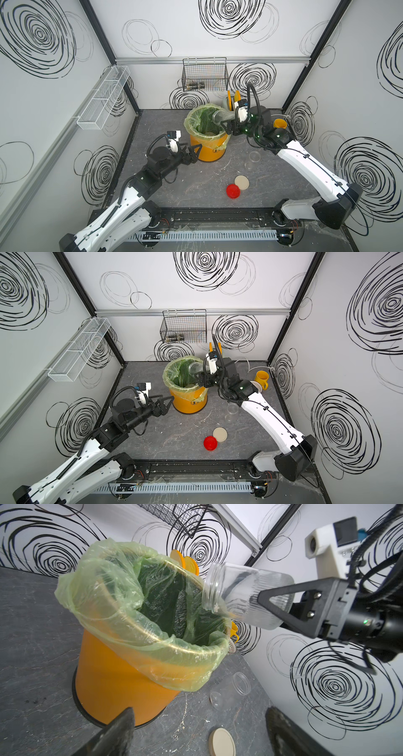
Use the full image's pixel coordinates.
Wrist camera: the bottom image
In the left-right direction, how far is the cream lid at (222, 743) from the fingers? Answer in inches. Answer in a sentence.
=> The side-to-side move that centers the gripper on the cream lid at (222, 743) is 2.4 inches to the right.
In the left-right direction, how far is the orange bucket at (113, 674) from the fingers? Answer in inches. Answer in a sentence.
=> The side-to-side move that centers the gripper on the orange bucket at (113, 674) is 4.9 inches to the left.
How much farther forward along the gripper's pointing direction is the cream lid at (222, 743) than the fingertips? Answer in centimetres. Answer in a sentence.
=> Along the tool axis, the cream lid at (222, 743) sits beyond the tool tip by 15.2 centimetres.
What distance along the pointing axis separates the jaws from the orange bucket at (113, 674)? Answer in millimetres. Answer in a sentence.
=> Only counting the approach direction, the orange bucket at (113, 674) is forward of the fingertip plane by 92 millimetres.
